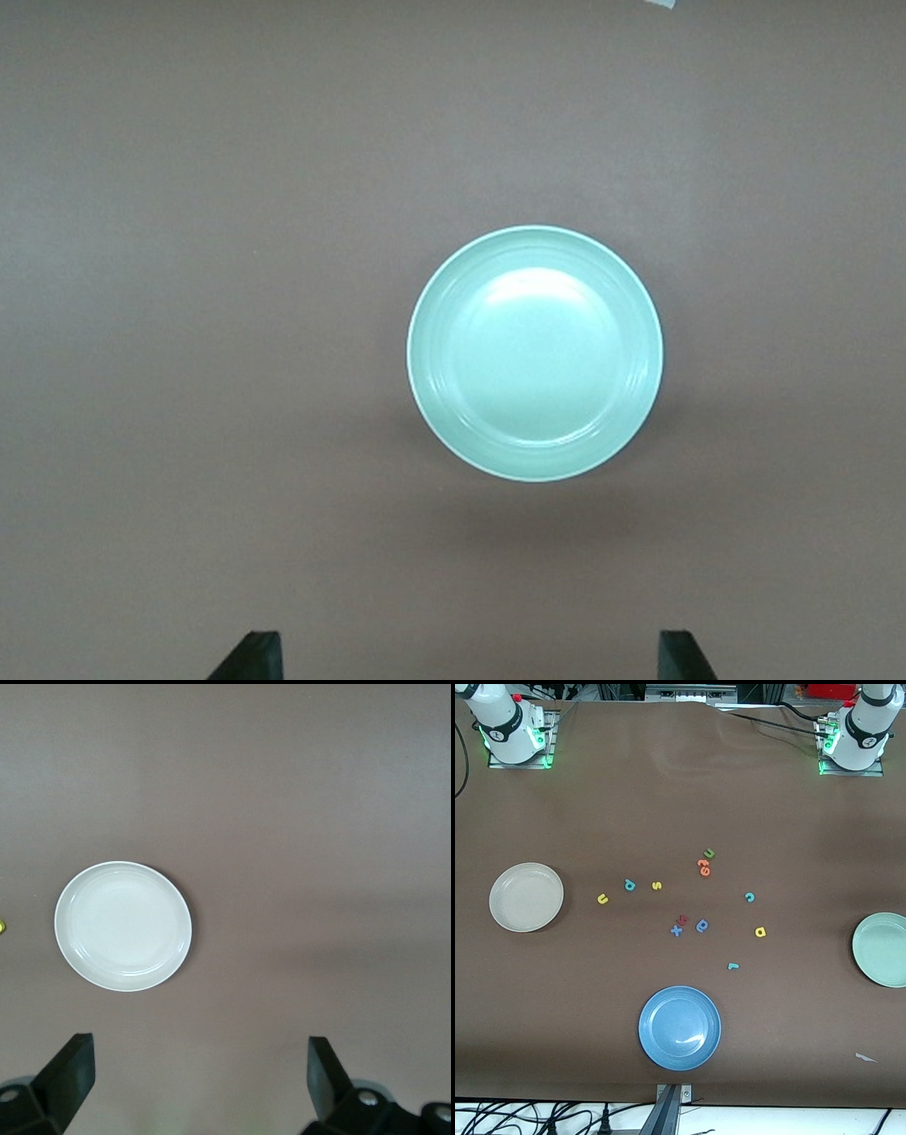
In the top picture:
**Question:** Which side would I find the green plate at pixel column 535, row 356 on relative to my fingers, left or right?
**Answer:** right

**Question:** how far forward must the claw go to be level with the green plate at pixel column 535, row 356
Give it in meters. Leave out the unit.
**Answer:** 0.356

